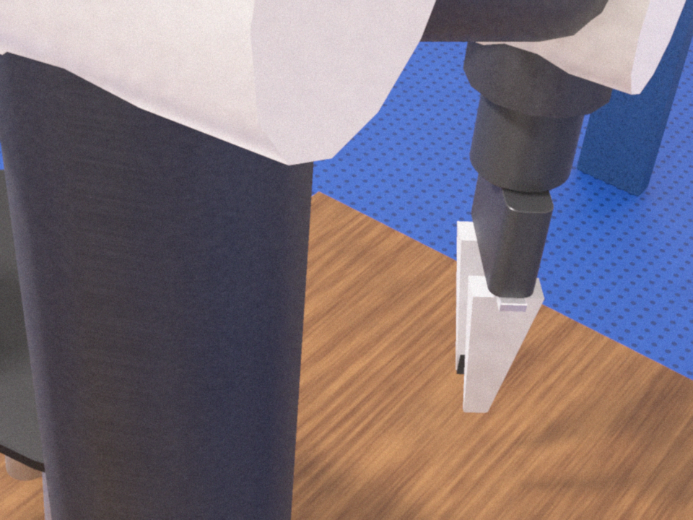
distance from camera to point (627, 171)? 266.4 cm
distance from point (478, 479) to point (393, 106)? 199.4 cm
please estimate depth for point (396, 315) 105.8 cm
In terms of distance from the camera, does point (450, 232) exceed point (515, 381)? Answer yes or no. yes
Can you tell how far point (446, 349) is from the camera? 103.2 cm
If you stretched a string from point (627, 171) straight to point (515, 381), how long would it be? 173.1 cm
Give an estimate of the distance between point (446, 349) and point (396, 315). 5.3 cm
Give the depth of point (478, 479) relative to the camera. 92.8 cm
